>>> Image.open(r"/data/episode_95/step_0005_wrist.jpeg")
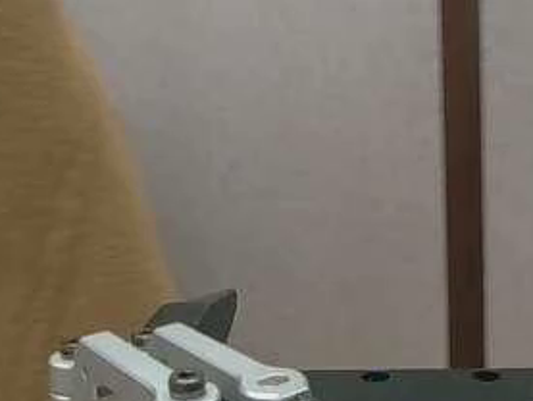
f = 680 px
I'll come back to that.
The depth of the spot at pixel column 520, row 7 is 1.26 m.
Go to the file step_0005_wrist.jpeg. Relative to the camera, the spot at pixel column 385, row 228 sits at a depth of 1.50 m.
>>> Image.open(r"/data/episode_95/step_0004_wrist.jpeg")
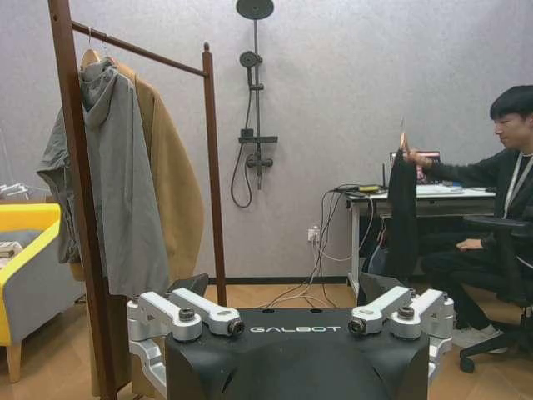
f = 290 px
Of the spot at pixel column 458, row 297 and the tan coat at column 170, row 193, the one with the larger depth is the spot at pixel column 458, row 297.
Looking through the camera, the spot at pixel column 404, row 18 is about 1.83 m away.
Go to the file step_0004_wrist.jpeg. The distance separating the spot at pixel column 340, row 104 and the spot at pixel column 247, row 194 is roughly 0.87 m.
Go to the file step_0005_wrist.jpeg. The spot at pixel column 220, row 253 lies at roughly 1.73 m from the camera.
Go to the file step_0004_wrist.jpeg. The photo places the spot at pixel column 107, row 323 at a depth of 0.89 m.
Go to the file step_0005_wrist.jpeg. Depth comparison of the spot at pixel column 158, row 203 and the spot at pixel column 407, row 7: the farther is the spot at pixel column 158, row 203.
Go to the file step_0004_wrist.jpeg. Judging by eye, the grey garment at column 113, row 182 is 0.79 m from the camera.
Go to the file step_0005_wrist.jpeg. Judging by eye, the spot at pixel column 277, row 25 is 1.51 m from the camera.
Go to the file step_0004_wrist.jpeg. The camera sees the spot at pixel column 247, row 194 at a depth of 2.03 m.
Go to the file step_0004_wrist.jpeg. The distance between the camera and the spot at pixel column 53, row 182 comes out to 0.93 m.
